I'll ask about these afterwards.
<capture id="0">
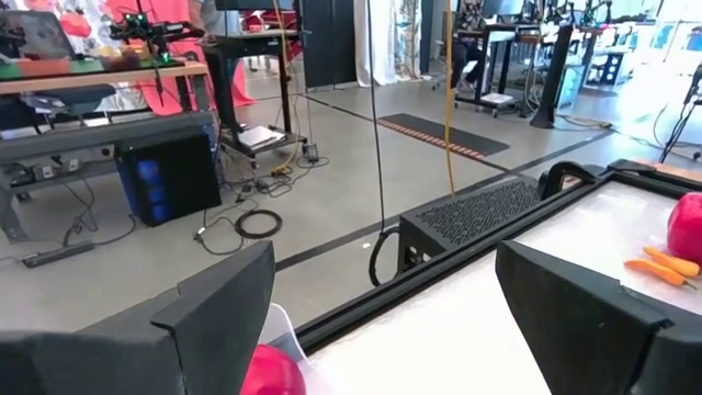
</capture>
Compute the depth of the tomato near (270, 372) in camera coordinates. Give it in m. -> 0.24
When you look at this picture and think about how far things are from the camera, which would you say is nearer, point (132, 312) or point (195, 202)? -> point (132, 312)
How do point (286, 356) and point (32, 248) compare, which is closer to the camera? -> point (286, 356)
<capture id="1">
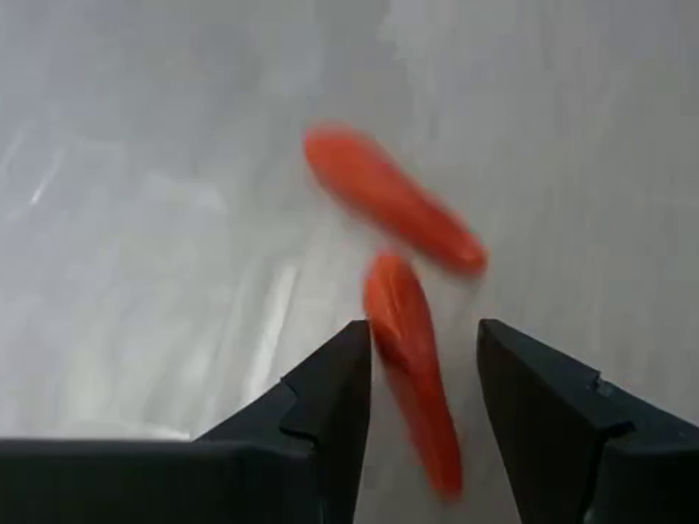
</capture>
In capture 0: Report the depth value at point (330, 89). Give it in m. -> 5.40
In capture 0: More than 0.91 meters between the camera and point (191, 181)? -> yes
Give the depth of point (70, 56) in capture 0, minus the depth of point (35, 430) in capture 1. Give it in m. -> 2.05
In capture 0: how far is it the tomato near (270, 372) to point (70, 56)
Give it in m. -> 2.75
